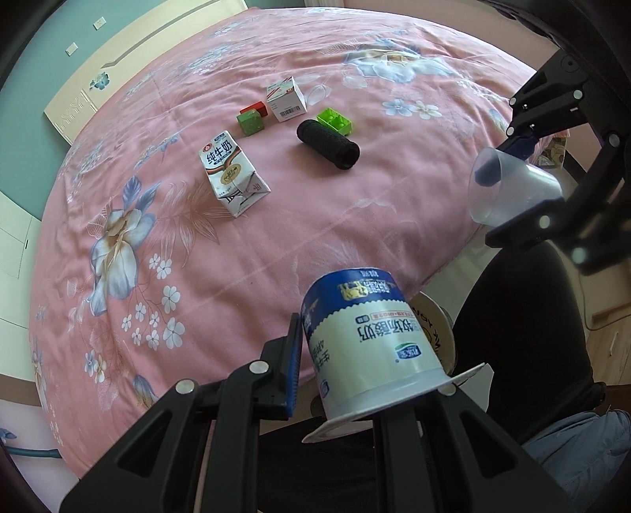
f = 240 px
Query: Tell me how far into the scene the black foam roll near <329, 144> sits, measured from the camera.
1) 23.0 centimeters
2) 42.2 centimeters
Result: 1)
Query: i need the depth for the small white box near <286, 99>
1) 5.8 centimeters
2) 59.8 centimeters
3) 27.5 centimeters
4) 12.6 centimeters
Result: 3)
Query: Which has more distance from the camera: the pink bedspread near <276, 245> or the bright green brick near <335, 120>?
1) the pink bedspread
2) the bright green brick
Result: 2)
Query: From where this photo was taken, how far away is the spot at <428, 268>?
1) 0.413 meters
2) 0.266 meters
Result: 2)
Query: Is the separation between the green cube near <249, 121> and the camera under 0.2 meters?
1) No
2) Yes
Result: 1)
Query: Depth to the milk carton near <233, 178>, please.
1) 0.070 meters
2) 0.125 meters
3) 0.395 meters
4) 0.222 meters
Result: 4)
